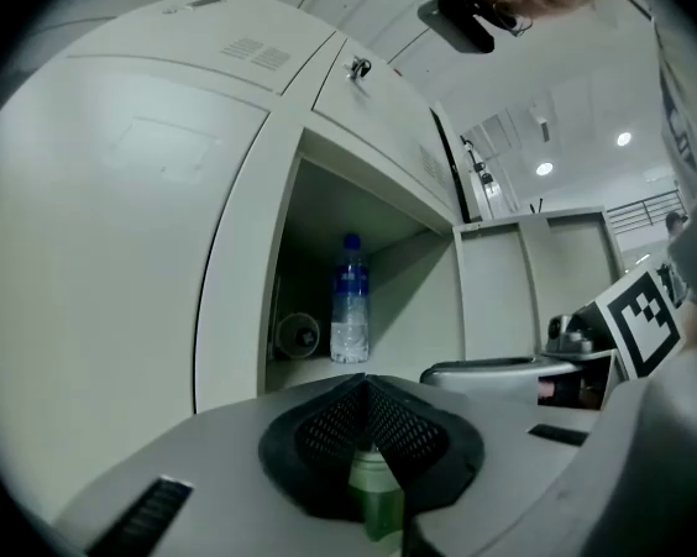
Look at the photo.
(1) I need the actual distance from the spot at pixel 504,141 to the spot at pixel 279,215, not the on-screen one. (in centimetres) Just the number.
Solution: 531.3
(2) I want to know how far the spot at pixel 260,300 is from the camera. (in centimetres) Just the number.
Solution: 9.1
(3) how much behind the spot at pixel 450,214 is the spot at pixel 294,318
(in centimetres) Just the number.
Solution: 6.9
(4) I'd like the distance from the camera to the spot at pixel 514,196. (in centimetres) Just the number.
Solution: 396.8
(5) Who's closer to the camera, the spot at pixel 504,141 or the spot at pixel 279,215?
Solution: spot at pixel 279,215
